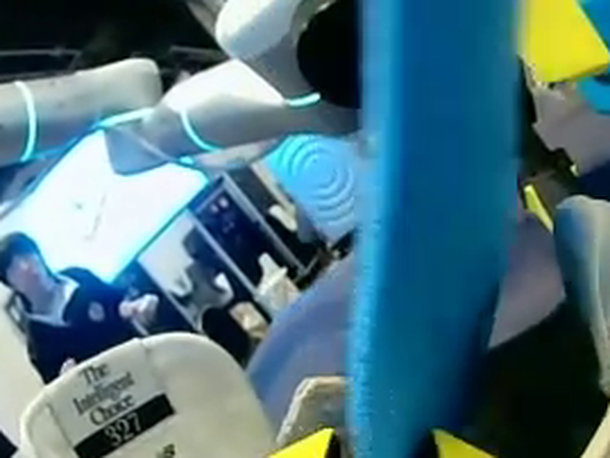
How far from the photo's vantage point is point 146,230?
216.8 centimetres

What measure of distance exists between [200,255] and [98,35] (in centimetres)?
361.9

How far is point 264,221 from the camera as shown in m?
4.835

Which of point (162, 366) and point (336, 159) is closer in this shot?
point (162, 366)

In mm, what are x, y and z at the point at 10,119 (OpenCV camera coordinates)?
(-352, -131, 476)

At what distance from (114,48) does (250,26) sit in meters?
6.498

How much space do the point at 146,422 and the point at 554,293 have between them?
260 mm

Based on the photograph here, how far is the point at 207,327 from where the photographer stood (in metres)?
3.534

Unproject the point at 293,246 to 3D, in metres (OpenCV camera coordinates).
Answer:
(-0.118, 0.174, 4.930)

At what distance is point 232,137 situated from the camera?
0.522 m

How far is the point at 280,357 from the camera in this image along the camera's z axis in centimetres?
65.9

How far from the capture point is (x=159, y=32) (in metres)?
6.243

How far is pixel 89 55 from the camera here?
556.0 cm

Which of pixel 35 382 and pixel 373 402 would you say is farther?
pixel 35 382

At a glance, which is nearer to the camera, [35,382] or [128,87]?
[128,87]

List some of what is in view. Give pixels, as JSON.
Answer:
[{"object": "blue insole", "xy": [427, 87]}]

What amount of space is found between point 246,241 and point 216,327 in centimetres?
117.6

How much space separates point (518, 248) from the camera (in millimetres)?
384
